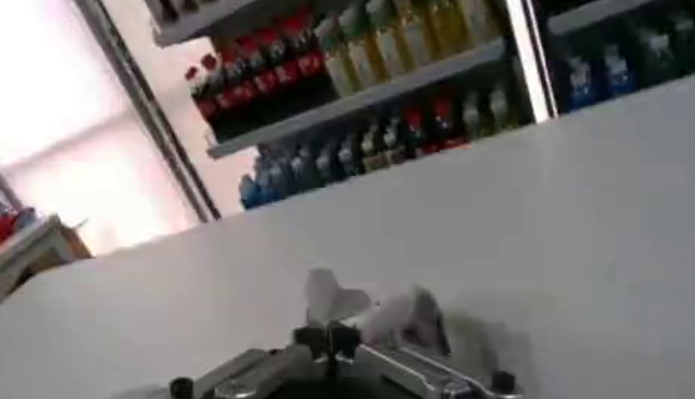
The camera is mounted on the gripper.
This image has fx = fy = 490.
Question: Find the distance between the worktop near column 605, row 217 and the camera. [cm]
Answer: 35.0

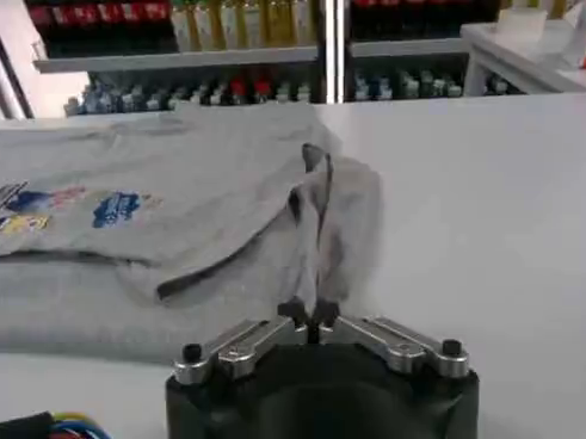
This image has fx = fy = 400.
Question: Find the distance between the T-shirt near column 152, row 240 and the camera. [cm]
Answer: 29.4

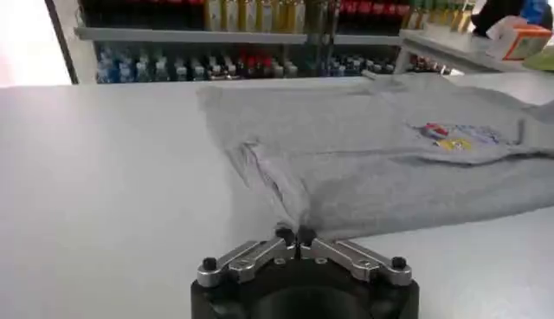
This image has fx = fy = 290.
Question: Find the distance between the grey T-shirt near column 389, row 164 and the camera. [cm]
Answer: 31.5

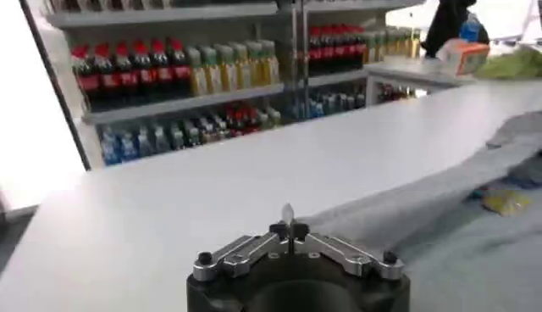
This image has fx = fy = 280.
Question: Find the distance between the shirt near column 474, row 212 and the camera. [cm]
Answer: 31.9

